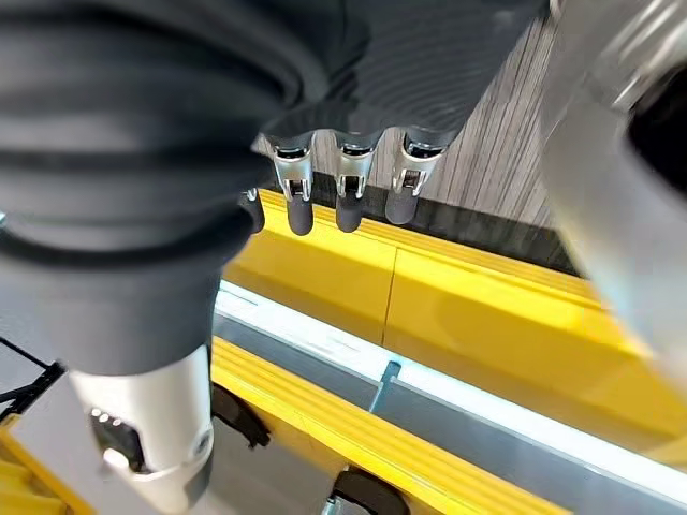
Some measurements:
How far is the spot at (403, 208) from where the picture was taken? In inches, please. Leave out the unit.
6.5
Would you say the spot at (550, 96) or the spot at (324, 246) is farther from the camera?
spot at (324, 246)
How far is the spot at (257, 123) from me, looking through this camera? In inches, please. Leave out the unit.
2.3
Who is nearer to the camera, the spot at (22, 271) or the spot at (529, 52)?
spot at (22, 271)
